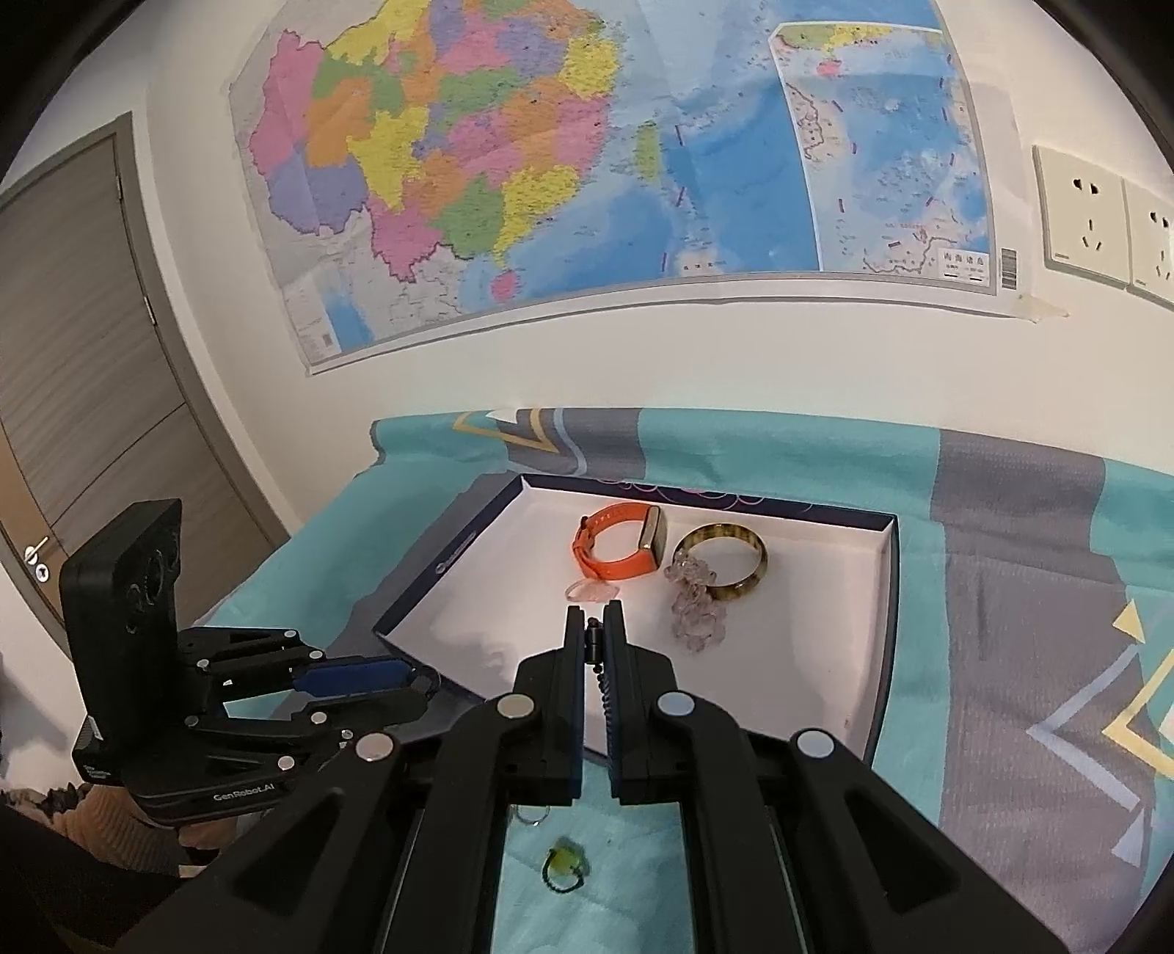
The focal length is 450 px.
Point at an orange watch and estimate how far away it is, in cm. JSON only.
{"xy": [646, 558], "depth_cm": 28.5}
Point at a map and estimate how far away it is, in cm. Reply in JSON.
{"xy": [446, 164], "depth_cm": 31.6}
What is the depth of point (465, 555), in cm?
34.0
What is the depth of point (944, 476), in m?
0.26
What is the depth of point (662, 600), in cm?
27.3
